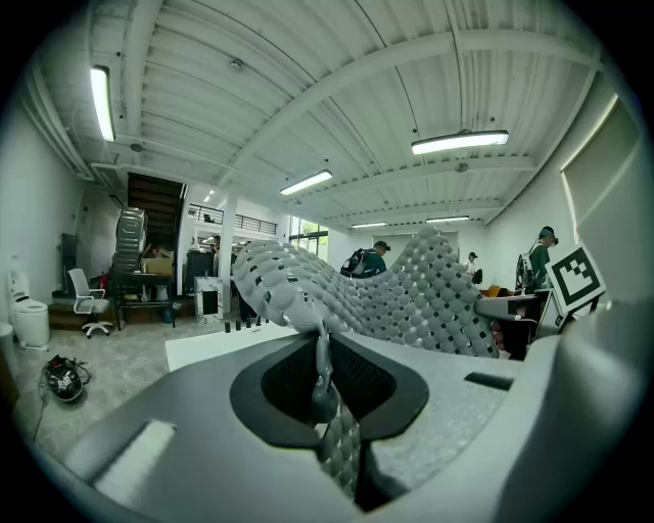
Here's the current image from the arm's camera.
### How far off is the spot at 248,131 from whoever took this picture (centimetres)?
Approximately 158.6 cm.

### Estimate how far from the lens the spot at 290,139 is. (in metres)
Approximately 1.818 m.

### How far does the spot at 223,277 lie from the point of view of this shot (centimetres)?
Approximately 289.0 cm.

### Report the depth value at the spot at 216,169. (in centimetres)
Approximately 236.7 cm.

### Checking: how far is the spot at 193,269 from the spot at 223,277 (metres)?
Approximately 0.636 m.

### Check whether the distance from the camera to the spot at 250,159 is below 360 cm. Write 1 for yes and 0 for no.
1

